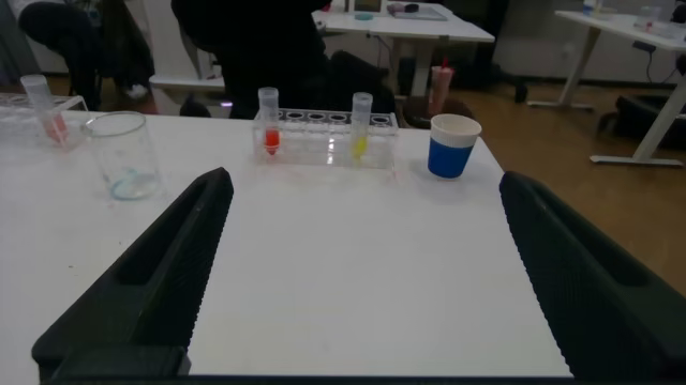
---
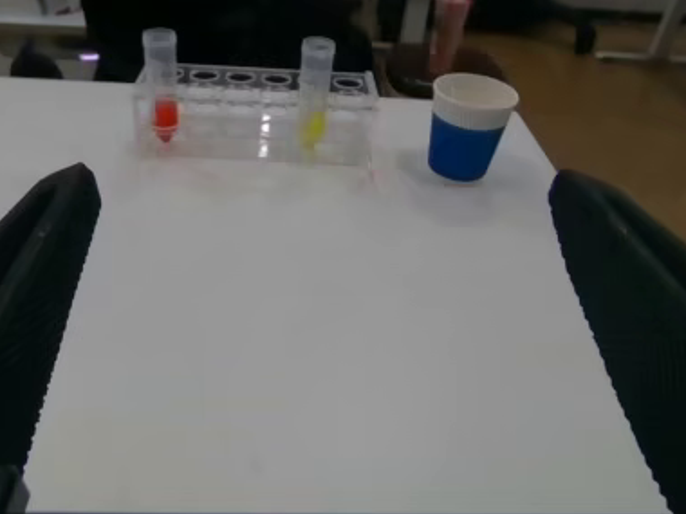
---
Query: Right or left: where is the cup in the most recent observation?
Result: Right.
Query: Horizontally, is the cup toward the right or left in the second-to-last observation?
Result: Right.
